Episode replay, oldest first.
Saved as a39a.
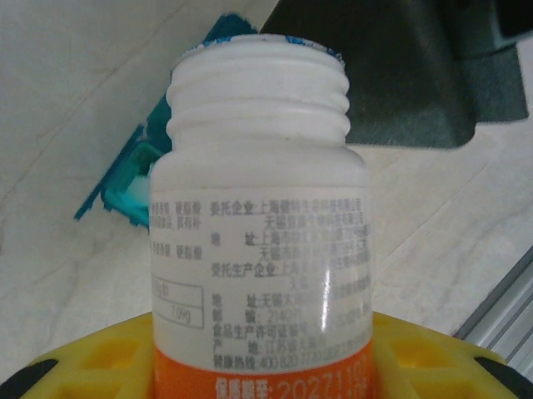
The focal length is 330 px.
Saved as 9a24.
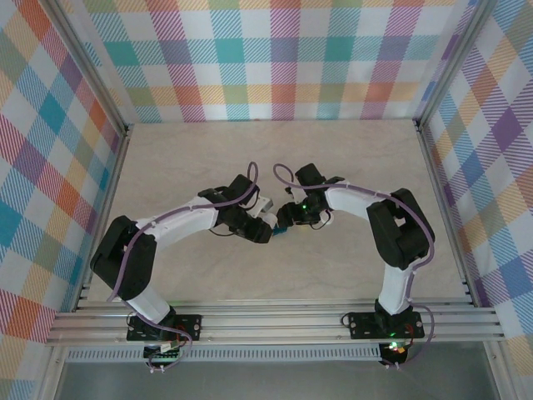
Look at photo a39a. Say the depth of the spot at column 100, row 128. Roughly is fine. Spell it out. Thirteen centimetres
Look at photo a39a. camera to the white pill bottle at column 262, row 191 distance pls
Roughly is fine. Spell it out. Five centimetres
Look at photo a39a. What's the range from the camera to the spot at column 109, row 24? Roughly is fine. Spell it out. Twelve centimetres
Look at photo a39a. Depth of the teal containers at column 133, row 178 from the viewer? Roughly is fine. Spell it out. Eleven centimetres
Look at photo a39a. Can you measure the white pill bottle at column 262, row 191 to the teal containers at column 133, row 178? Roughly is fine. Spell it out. Eight centimetres
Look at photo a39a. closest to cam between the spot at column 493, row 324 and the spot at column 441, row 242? The spot at column 441, row 242
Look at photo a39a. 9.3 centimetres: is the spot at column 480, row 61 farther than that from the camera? No
